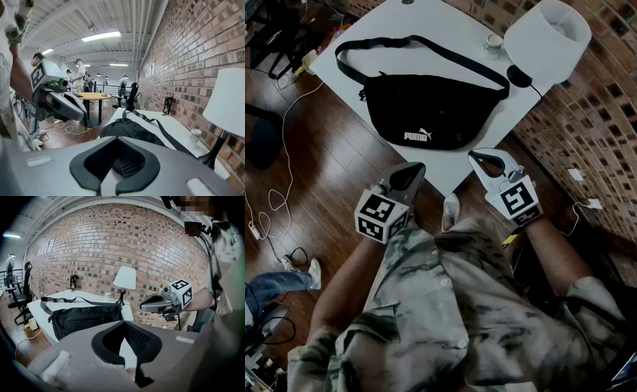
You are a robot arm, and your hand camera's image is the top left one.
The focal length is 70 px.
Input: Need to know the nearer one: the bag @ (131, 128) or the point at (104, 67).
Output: the bag @ (131, 128)
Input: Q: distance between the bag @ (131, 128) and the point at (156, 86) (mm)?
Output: roughly 1264 mm
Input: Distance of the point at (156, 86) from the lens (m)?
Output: roughly 1.382 m
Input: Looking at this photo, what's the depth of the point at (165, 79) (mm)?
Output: roughly 994 mm
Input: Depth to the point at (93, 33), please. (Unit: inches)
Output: roughly 87.0 in
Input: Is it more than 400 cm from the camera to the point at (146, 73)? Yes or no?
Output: no
